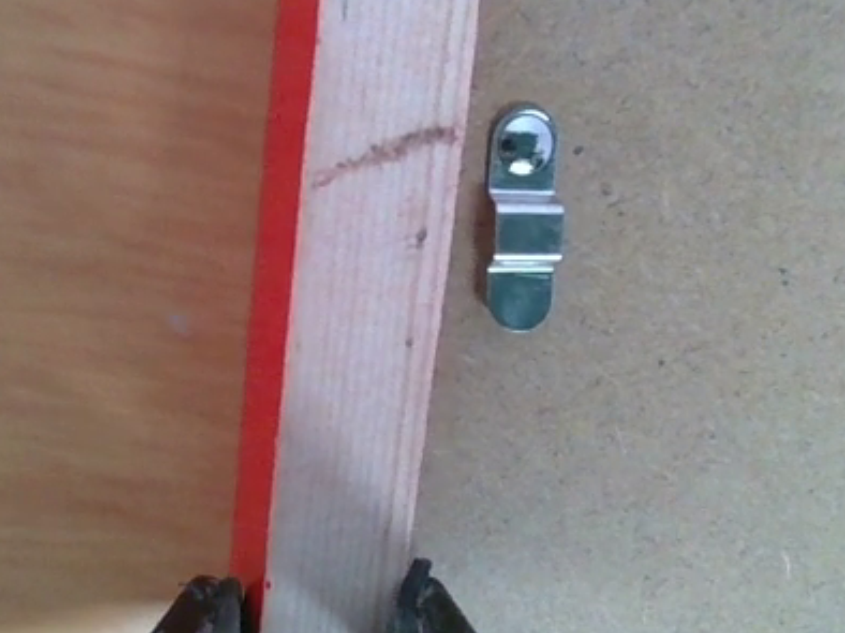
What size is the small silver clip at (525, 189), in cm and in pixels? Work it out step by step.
Physical size ~ 2.4 cm
Opposite edges: (525, 106), (525, 329)
Size in pixels = 329 - 106 = 223 px
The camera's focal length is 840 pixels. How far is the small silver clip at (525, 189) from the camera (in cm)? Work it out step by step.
Distance = focal length * physical size / size in pixels = 840 * 2.4 / 223 = 9.0 cm
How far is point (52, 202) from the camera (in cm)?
9.1
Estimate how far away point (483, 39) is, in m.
0.09
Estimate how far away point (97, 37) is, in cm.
8.8
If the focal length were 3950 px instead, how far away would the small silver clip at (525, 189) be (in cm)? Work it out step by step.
Distance = focal length * physical size / size in pixels = 3950 * 2.4 / 223 = 42.5 cm
